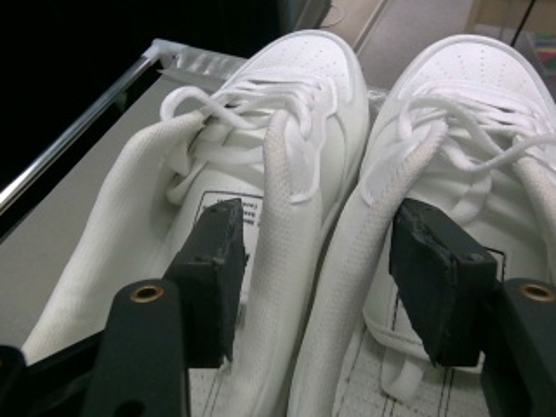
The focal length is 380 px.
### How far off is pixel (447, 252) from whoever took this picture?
The camera's distance to pixel (447, 252) comes out to 7.3 centimetres.

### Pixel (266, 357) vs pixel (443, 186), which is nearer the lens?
Comparing how far pixel (266, 357) and pixel (443, 186) are from the camera, the nearer is pixel (266, 357).

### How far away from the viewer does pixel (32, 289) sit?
Pixel (32, 289) appears at a camera distance of 22.2 centimetres.

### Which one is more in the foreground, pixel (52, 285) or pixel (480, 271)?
In the comparison between pixel (52, 285) and pixel (480, 271), the closer to the camera is pixel (480, 271).

